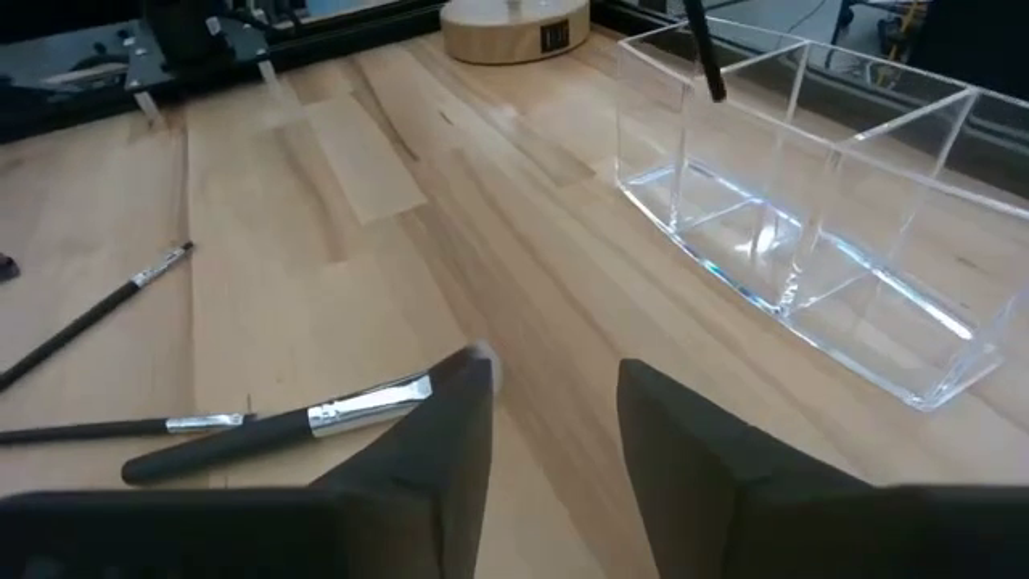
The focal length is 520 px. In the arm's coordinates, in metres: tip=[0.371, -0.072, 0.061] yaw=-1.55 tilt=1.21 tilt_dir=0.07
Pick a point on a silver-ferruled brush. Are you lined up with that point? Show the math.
Silver-ferruled brush: pixel (291, 422)
Spot straight below the gripper: (573, 539)
Offset right in the image ~ -0.098 m
Offset up in the image ~ 0.041 m
Image right, in the arm's axes = (cos(yaw), sin(yaw)) = (cos(-1.55), sin(-1.55)) = (0.021, -1.000)
Image up, in the arm's axes = (-sin(yaw), cos(yaw)) = (1.000, 0.021)
Move = offset right * image right + offset up * image up = -0.098 * (0.021, -1.000) + 0.041 * (1.000, 0.021) = (0.039, 0.099) m
Target = tip + move = (0.371, -0.072) + (0.039, 0.099) = (0.410, 0.027) m
Length of the move = sqrt(0.039**2 + 0.099**2) = 0.106 m
Lined up (within 0.02 m)? 0.106 >= 0.02, so no
